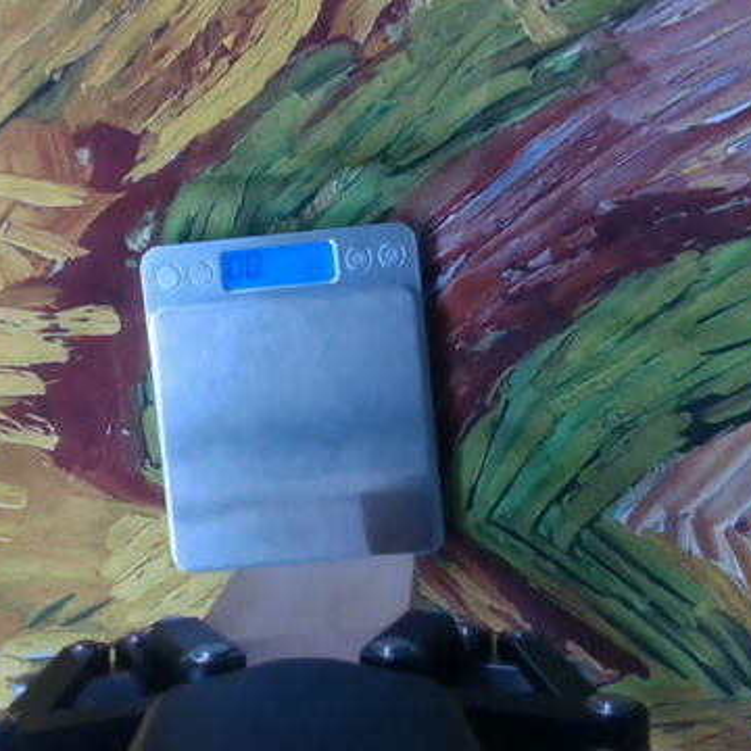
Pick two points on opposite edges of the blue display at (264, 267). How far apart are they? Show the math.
Physical size ≈ 4.2 cm
Edge pixels: (221, 272), (335, 261)
Apparent size = sqrt((335 - 221)^2 + (272 - 261)^2) = 115 px
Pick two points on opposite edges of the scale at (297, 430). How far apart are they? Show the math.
Physical size ≈ 10.0 cm
Edge pixels: (157, 413), (431, 386)
Apparent size = sqrt((431 - 157)^2 + (413 - 386)^2) = 275 px
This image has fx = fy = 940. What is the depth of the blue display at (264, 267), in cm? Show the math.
Distance from the camera = focal length * physical size / apparent size = 940 * 4.2 / 115 = 34.3 cm
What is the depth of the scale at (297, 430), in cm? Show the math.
Distance from the camera = focal length * physical size / apparent size = 940 * 10.0 / 275 = 34.2 cm
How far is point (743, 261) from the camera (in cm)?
33.9
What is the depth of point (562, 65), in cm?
33.8
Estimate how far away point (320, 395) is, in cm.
33.9
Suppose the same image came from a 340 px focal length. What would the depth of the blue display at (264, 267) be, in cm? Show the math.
Distance from the camera = focal length * physical size / apparent size = 340 * 4.2 / 115 = 12.4 cm
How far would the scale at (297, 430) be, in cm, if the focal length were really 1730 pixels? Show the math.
Distance from the camera = focal length * physical size / apparent size = 1730 * 10.0 / 275 = 62.9 cm
